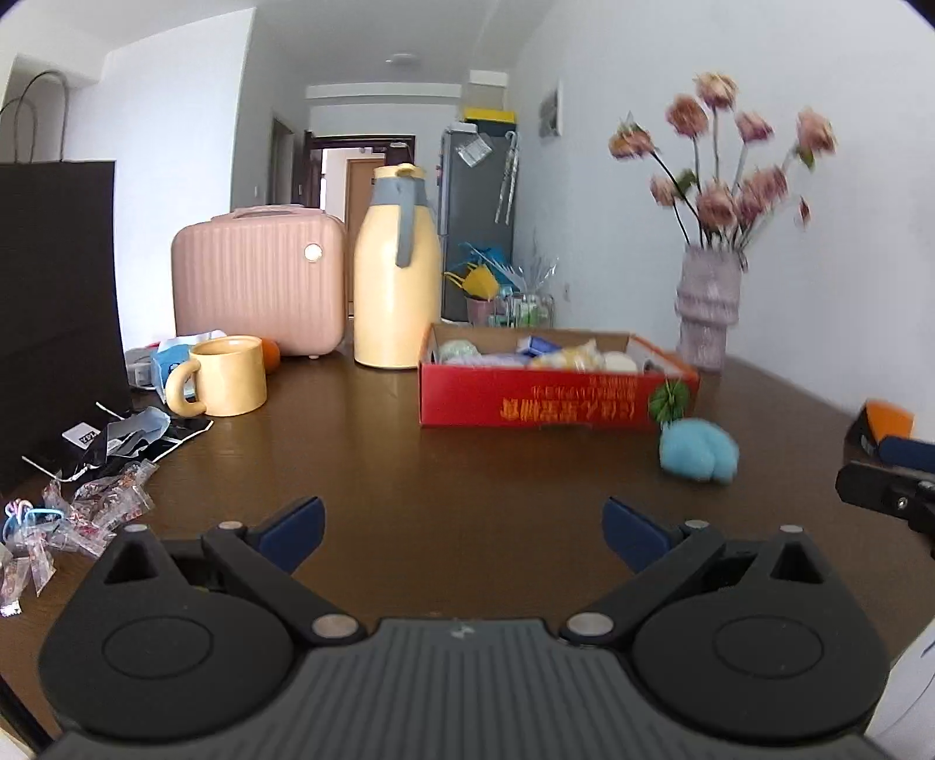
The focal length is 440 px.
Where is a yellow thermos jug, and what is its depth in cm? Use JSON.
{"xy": [398, 281], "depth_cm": 62.0}
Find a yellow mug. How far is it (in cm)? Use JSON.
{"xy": [228, 376], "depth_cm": 45.3}
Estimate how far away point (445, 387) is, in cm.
45.5
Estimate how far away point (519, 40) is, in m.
2.523
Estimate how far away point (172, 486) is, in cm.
31.9
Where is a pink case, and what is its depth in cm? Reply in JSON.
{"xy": [257, 281], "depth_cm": 62.1}
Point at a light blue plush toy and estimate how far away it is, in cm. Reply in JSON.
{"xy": [697, 453], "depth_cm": 36.9}
